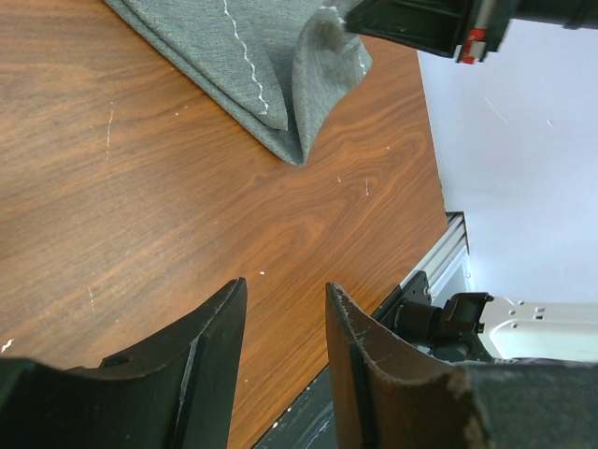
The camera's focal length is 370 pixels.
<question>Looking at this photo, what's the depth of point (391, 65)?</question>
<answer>Around 55 cm.</answer>
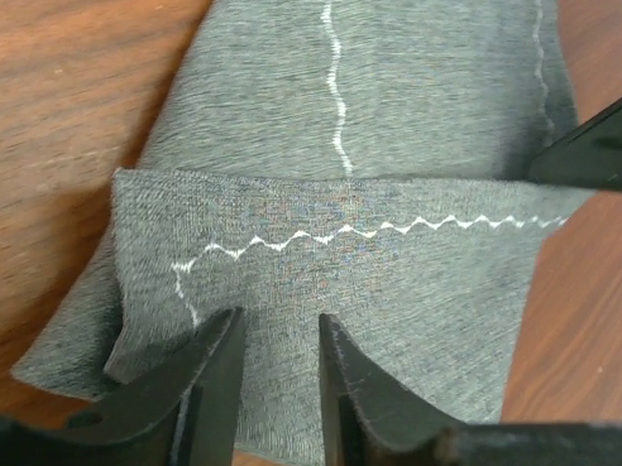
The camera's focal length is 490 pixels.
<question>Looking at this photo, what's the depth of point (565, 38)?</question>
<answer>Around 34 cm.</answer>
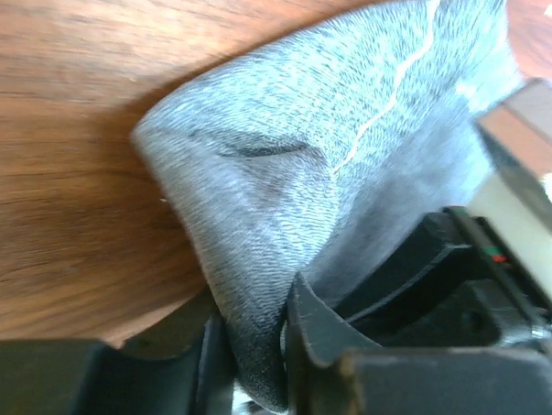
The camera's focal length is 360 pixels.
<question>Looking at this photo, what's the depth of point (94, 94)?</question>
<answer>Around 9 cm.</answer>
